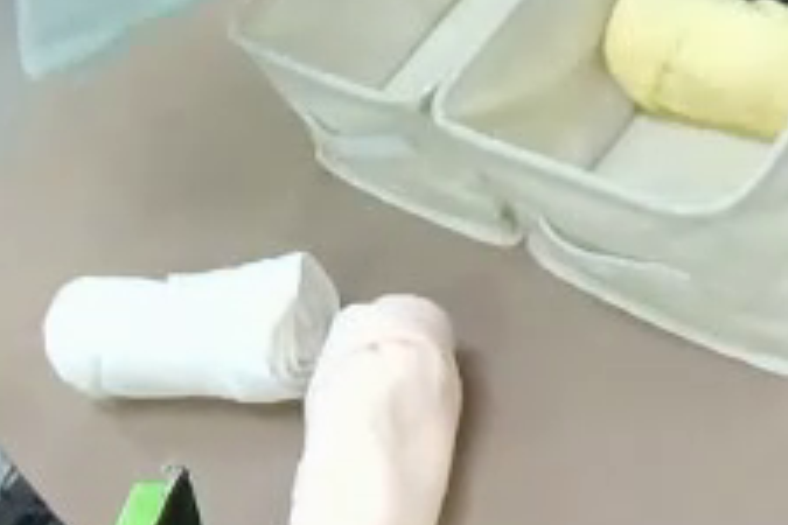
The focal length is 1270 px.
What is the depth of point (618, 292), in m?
0.715
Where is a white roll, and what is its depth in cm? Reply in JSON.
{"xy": [236, 330], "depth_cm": 76.3}
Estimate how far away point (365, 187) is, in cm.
89.3
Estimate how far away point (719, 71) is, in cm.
73.9
